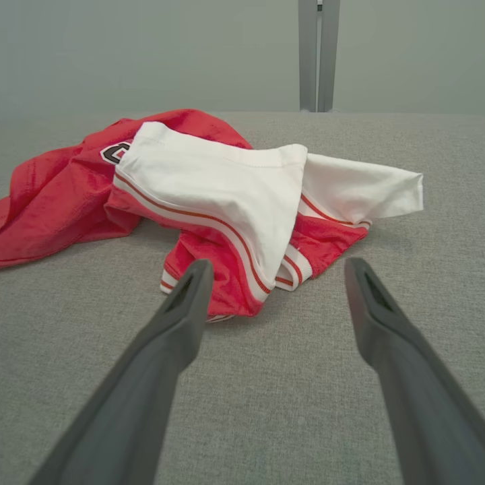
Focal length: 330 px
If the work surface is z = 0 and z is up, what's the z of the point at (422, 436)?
Relative to the work surface, the height of the point at (422, 436) is 5.8 inches.
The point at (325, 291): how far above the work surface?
Relative to the work surface, the height of the point at (325, 291) is 0.0 inches.
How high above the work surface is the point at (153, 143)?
The point at (153, 143) is 3.0 inches above the work surface.
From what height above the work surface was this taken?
The lens's height over the work surface is 8.6 inches.
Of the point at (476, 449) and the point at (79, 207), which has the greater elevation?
Of the point at (476, 449) and the point at (79, 207), the point at (476, 449) is higher.
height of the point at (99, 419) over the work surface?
Relative to the work surface, the height of the point at (99, 419) is 6.2 inches.
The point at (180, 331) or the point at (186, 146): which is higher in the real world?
The one that's higher is the point at (180, 331).
